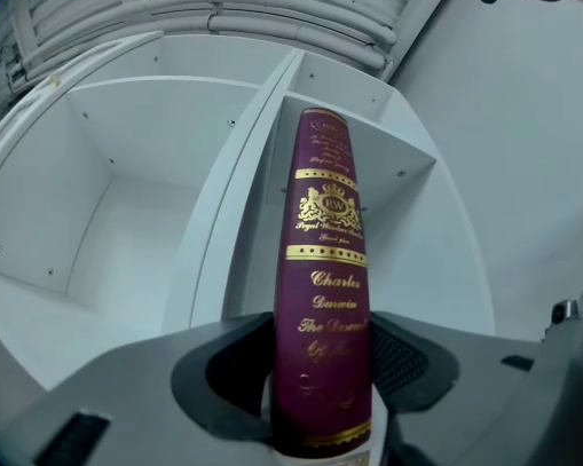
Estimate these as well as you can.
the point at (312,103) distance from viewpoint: 19 centimeters
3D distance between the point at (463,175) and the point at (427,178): 41 centimeters
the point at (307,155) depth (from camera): 11 centimeters
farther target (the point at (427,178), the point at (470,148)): The point at (470,148)
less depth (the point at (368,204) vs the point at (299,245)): The point at (299,245)
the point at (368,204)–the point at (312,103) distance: 24 centimeters
